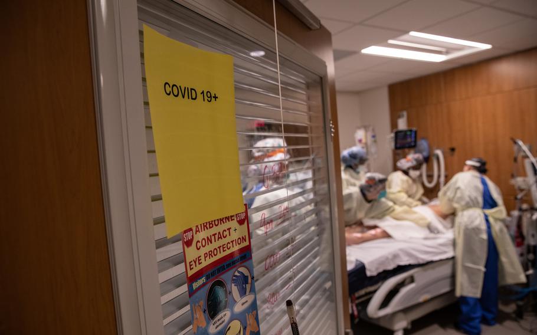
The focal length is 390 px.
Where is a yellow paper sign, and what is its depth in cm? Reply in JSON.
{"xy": [193, 131], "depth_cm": 58.3}
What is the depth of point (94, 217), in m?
0.514
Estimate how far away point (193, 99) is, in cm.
58.6
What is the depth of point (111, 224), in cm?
51.4
